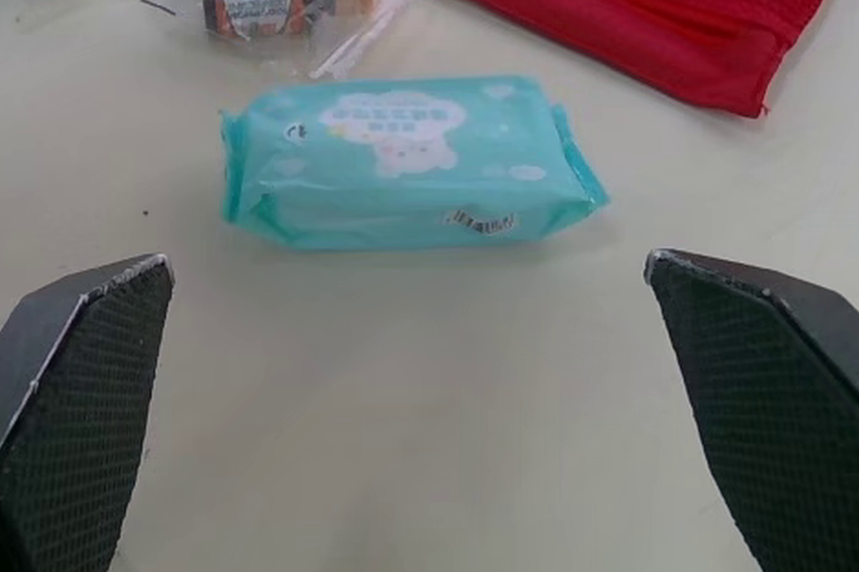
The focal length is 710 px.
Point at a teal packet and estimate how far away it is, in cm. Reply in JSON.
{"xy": [439, 161], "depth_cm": 19.1}
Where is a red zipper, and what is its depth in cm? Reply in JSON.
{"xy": [700, 24], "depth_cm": 26.6}
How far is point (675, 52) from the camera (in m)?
0.26
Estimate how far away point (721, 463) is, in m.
0.09
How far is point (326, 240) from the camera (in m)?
0.19
